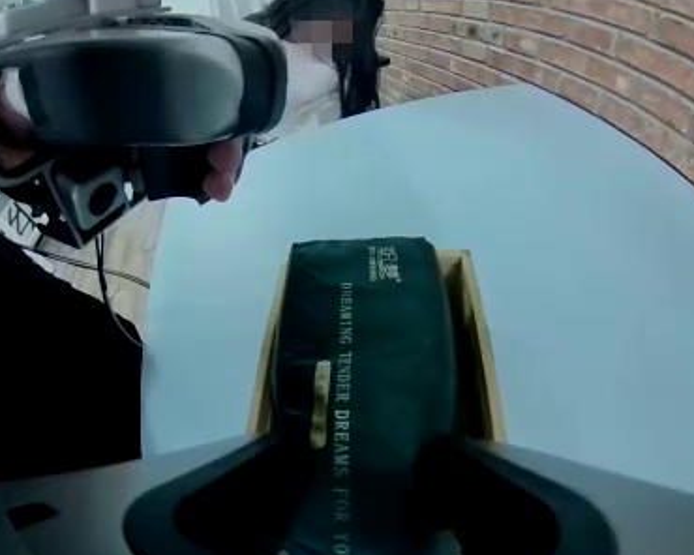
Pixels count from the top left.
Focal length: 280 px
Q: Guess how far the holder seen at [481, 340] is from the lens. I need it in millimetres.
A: 126 millimetres
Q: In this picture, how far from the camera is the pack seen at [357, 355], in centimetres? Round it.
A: 11 centimetres
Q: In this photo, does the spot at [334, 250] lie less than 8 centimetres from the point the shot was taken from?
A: No
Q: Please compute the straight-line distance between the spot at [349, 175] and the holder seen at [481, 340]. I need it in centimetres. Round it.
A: 31 centimetres
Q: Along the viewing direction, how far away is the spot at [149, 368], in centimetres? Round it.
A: 26 centimetres
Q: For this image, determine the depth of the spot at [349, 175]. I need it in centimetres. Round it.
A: 38 centimetres
